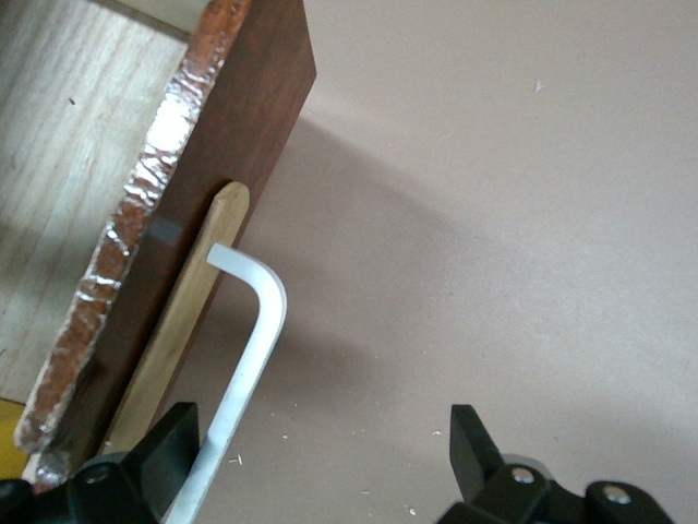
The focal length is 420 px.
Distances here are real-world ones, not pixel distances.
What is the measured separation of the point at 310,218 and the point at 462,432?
18.3 centimetres

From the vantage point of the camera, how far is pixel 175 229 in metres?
0.129

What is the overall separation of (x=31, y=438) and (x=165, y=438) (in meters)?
0.033

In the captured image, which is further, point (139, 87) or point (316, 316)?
point (316, 316)

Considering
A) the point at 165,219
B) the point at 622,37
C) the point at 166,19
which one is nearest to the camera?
the point at 165,219

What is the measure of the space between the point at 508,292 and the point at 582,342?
5.6cm

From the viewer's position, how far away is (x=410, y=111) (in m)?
0.280

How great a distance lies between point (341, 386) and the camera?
10.97 inches

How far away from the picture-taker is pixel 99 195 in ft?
0.762

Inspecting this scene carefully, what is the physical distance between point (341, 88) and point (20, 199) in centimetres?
20.2

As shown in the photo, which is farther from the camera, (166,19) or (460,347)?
(460,347)

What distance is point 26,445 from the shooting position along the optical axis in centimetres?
11.1

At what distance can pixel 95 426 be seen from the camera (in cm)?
12.9

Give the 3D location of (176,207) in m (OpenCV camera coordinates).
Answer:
(-0.052, -0.017, 0.125)

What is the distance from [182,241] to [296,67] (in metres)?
0.095

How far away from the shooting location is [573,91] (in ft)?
0.895

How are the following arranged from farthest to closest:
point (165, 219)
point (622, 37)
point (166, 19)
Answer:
1. point (622, 37)
2. point (166, 19)
3. point (165, 219)

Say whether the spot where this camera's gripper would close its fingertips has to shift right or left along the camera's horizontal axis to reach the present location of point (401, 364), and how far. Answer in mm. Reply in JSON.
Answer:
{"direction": "right", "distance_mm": 43}

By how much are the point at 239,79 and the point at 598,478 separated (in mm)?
303

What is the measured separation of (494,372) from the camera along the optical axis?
272mm

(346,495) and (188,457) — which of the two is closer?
(188,457)

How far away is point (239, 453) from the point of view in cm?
28.2

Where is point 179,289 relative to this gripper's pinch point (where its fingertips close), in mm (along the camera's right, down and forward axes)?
(-48, -54, -21)

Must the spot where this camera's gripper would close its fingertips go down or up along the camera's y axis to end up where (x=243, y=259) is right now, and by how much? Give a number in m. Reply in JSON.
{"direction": "up", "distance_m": 0.065}

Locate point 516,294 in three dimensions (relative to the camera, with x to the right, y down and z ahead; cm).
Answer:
(10.6, 1.8, 27.2)

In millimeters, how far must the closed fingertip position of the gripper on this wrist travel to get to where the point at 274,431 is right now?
133

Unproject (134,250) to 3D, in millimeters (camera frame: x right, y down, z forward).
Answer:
(-59, -4, 113)
